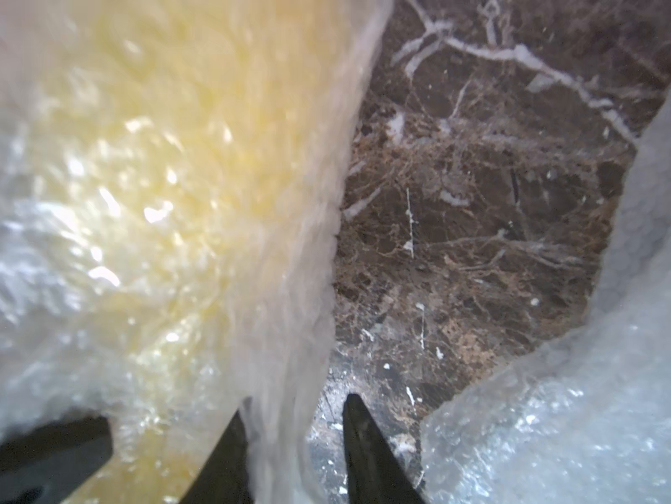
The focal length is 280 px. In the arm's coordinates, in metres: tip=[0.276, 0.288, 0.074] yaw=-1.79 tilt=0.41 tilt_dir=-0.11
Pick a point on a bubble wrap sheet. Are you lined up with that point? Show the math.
Bubble wrap sheet: pixel (580, 426)
Where the gripper would land: (307, 341)
Gap right in the picture ≈ 0.145 m
Gap up in the picture ≈ -0.038 m
Picture right, in the arm's axes = (cos(yaw), sin(yaw)) = (cos(-1.79), sin(-1.79)) = (-0.217, -0.976)
Picture up, in the arm's axes = (-sin(yaw), cos(yaw)) = (0.976, -0.217)
Move = gap right × picture right + gap up × picture up = 0.145 × (-0.217, -0.976) + (-0.038) × (0.976, -0.217) = (-0.069, -0.133) m
New position = tip + move = (0.276, 0.288) + (-0.069, -0.133) = (0.207, 0.155) m
Distance to move = √((-0.069)² + (-0.133)²) = 0.150 m
Lined up (within 0.02 m)? 0.150 ≥ 0.02, so no
